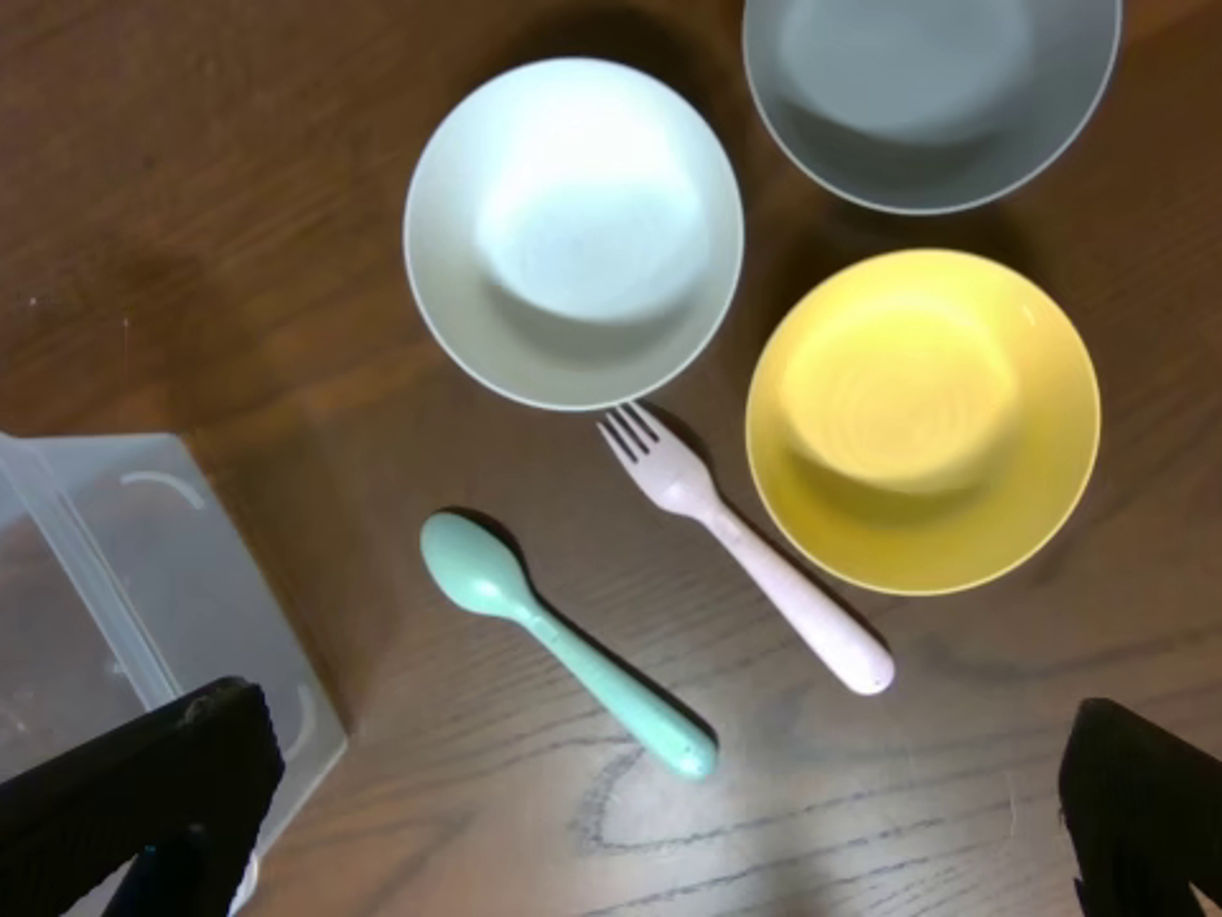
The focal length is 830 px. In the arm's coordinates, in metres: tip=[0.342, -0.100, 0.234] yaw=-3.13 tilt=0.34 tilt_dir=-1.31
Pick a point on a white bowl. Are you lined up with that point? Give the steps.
White bowl: at (571, 207)
Going straight down, the gripper lands at: (713, 484)
Error right in the image ~ -0.057 m
Error up in the image ~ 0.110 m
Image right, in the arm's axes = (cos(yaw), sin(yaw)) = (cos(-3.13), sin(-3.13)) = (-1.000, -0.012)
Image up, in the arm's axes = (-sin(yaw), cos(yaw)) = (0.012, -1.000)
Move = error right * image right + error up * image up = -0.057 * (-1.000, -0.012) + 0.110 * (0.012, -1.000) = (0.058, -0.109) m
New position = tip + move = (0.342, -0.100) + (0.058, -0.109) = (0.400, -0.209) m
Length of the move = sqrt(0.058**2 + (-0.109)**2) = 0.123 m
Lined up (within 0.02 m)? 0.123 >= 0.02, so no
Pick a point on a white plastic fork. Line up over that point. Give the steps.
White plastic fork: at (655, 457)
Going straight down, the gripper lands at: (713, 484)
Error right in the image ~ -0.023 m
Error up in the image ~ 0.010 m
Image right, in the arm's axes = (cos(yaw), sin(yaw)) = (cos(-3.13), sin(-3.13)) = (-1.000, -0.012)
Image up, in the arm's axes = (-sin(yaw), cos(yaw)) = (0.012, -1.000)
Move = error right * image right + error up * image up = -0.023 * (-1.000, -0.012) + 0.010 * (0.012, -1.000) = (0.023, -0.010) m
New position = tip + move = (0.342, -0.100) + (0.023, -0.010) = (0.365, -0.110) m
Length of the move = sqrt(0.023**2 + (-0.010)**2) = 0.025 m
Lined up already (within 0.02 m)? 0.025 >= 0.02, so no
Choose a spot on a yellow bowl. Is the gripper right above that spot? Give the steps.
Yellow bowl: at (922, 424)
Going straight down, the gripper lands at: (713, 484)
Error right in the image ~ 0.082 m
Error up in the image ~ 0.024 m
Image right, in the arm's axes = (cos(yaw), sin(yaw)) = (cos(-3.13), sin(-3.13)) = (-1.000, -0.012)
Image up, in the arm's axes = (-sin(yaw), cos(yaw)) = (0.012, -1.000)
Move = error right * image right + error up * image up = 0.082 * (-1.000, -0.012) + 0.024 * (0.012, -1.000) = (-0.082, -0.025) m
New position = tip + move = (0.342, -0.100) + (-0.082, -0.025) = (0.260, -0.125) m
Length of the move = sqrt((-0.082)**2 + (-0.025)**2) = 0.086 m
Lined up (within 0.02 m)? 0.086 >= 0.02, so no
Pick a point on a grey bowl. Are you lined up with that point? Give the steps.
Grey bowl: at (927, 98)
Going straight down, the gripper lands at: (713, 484)
Error right in the image ~ 0.080 m
Error up in the image ~ 0.147 m
Image right, in the arm's axes = (cos(yaw), sin(yaw)) = (cos(-3.13), sin(-3.13)) = (-1.000, -0.012)
Image up, in the arm's axes = (-sin(yaw), cos(yaw)) = (0.012, -1.000)
Move = error right * image right + error up * image up = 0.080 * (-1.000, -0.012) + 0.147 * (0.012, -1.000) = (-0.078, -0.148) m
New position = tip + move = (0.342, -0.100) + (-0.078, -0.148) = (0.264, -0.248) m
Length of the move = sqrt((-0.078)**2 + (-0.148)**2) = 0.167 m
Lined up (within 0.02 m)? 0.167 >= 0.02, so no
